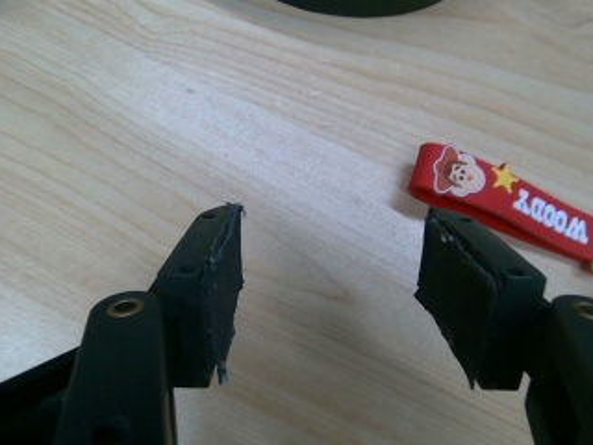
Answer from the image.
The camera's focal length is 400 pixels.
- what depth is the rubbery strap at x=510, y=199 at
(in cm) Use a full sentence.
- The range from the camera to the rubbery strap at x=510, y=199 is 13.2 cm.
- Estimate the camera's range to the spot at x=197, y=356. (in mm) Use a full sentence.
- The camera sees the spot at x=197, y=356 at a depth of 74 mm.
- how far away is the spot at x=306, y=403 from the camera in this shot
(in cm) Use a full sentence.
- In this image, the depth of the spot at x=306, y=403 is roughly 12.0 cm.
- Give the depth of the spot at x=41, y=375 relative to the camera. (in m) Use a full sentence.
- In this image, the depth of the spot at x=41, y=375 is roughly 0.061 m.
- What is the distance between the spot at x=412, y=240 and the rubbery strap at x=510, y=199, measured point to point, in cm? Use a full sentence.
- The straight-line distance between the spot at x=412, y=240 and the rubbery strap at x=510, y=199 is 3.4 cm.
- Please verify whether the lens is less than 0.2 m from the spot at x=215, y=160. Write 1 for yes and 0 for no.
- 1
